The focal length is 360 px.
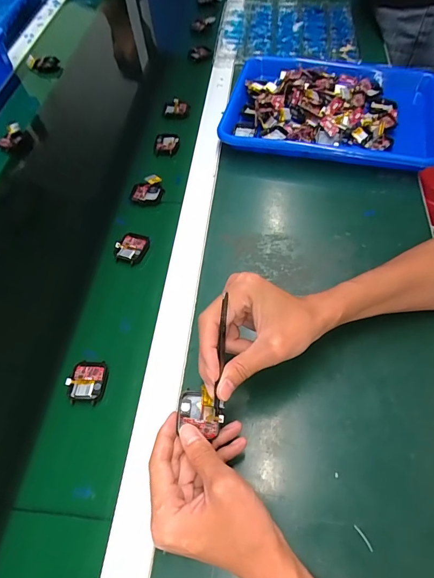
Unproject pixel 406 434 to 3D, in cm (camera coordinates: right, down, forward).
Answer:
(18.2, 14.0, 31.9)

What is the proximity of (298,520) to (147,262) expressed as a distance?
0.344 meters

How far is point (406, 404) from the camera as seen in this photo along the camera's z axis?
13.15 inches

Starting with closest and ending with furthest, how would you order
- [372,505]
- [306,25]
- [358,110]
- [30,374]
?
1. [372,505]
2. [358,110]
3. [306,25]
4. [30,374]

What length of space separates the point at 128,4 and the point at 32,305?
1.179 m

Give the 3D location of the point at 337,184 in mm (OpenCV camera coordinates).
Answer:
(180, -149, 550)

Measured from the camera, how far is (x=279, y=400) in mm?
357

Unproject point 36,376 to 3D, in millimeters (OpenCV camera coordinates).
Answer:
(-725, 365, 1475)

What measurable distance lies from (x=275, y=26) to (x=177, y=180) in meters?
0.496

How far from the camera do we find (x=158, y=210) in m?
0.543

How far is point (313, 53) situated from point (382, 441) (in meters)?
0.721

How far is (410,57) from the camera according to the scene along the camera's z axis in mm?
775

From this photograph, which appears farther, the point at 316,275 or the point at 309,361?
the point at 316,275

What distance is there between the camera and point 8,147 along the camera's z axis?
0.646m

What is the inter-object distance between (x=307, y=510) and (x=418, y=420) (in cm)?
13.9

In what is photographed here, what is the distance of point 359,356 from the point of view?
362 millimetres

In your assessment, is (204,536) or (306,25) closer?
(204,536)

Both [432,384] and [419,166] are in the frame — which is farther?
[419,166]

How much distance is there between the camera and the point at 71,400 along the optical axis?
0.372 m

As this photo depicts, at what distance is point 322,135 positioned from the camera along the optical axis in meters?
0.574

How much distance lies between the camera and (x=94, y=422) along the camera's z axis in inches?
14.38

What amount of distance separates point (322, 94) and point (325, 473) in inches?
22.44

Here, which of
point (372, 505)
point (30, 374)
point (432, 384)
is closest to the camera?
point (372, 505)
